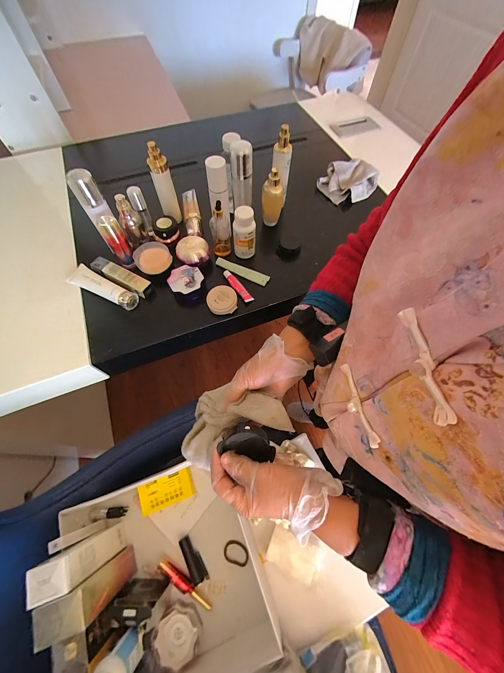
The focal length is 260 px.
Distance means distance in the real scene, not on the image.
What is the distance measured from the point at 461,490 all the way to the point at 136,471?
593mm

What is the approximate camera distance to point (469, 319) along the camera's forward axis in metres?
0.15

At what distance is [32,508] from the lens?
0.46 m

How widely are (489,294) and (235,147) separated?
515 mm

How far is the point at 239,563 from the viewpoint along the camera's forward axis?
0.49 meters

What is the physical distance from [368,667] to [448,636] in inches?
12.49

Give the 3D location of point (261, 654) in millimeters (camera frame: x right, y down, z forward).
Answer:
(15, 485, 389)

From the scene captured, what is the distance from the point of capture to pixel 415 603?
212mm

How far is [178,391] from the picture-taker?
124.4cm

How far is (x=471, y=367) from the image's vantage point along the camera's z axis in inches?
6.07

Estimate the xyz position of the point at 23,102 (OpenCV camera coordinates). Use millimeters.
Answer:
(-619, -633, 692)

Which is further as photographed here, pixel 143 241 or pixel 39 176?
pixel 39 176

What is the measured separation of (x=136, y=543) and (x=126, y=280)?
1.756 feet

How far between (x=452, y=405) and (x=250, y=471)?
20.3 cm

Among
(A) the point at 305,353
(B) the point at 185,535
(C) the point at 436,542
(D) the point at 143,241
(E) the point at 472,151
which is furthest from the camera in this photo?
(D) the point at 143,241

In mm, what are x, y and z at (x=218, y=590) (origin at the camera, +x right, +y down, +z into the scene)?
(-62, 471, 474)

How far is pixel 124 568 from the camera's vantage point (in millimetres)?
469

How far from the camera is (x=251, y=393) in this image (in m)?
0.34

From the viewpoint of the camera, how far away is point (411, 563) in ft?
0.73

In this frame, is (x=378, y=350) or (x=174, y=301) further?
(x=174, y=301)

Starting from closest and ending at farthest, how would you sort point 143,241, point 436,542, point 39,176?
1. point 436,542
2. point 143,241
3. point 39,176

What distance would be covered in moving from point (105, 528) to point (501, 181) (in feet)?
2.43

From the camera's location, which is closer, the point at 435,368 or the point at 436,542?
the point at 435,368
